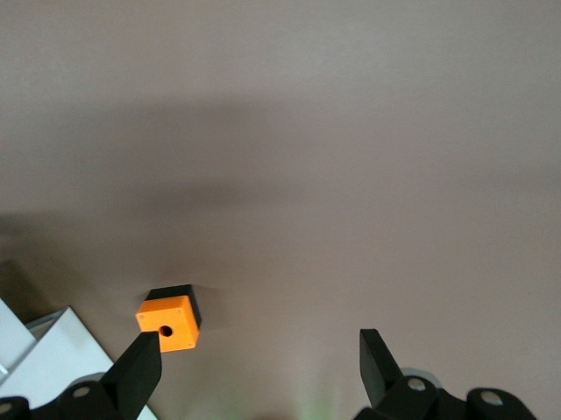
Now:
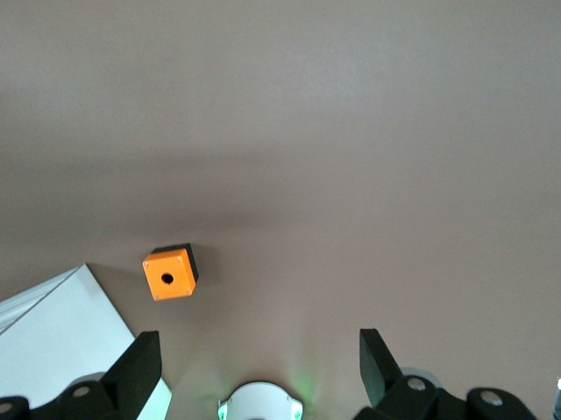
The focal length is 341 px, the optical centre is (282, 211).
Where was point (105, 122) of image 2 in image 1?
[85, 148]
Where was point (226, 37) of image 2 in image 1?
[234, 45]
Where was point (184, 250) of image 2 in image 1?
[185, 297]
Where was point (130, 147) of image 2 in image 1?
[116, 178]
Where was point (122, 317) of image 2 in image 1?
[114, 361]
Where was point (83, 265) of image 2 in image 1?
[67, 309]
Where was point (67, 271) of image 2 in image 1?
[49, 315]
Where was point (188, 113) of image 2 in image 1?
[188, 138]
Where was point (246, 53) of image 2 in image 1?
[260, 66]
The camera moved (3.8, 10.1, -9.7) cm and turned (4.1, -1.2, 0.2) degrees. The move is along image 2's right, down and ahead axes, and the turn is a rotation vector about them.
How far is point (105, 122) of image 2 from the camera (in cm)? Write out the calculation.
Match in image 1: (85, 148)
Lens distortion: small
With the camera's turn undone = (85, 148) rotated by (-4.1, 1.2, -0.2) degrees = (96, 174)
Disparity in y = 174 − 122 = 52 px
Pixels from centre = 174 − 211 = -37 px
Depth = (focal length × move down − pixels from centre × move ahead) / disparity = (341 × 10.1 − (-37) × (-9.7)) / 52 = (3444.1 − 358.9) / 52 = 3085.2 / 52 = 59.3 cm
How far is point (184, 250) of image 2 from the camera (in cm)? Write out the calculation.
Match in image 1: (185, 297)
Lens distortion: small
With the camera's turn undone = (185, 297) rotated by (-4.1, 1.2, -0.2) degrees = (191, 323)
Disparity in y = 323 − 250 = 73 px
Pixels from centre = 323 − 211 = 112 px
Depth = (focal length × move down − pixels from centre × move ahead) / disparity = (341 × 10.1 − 112 × (-9.7)) / 73 = (3444.1 − (-1086.4)) / 73 = 4530.5 / 73 = 62.1 cm
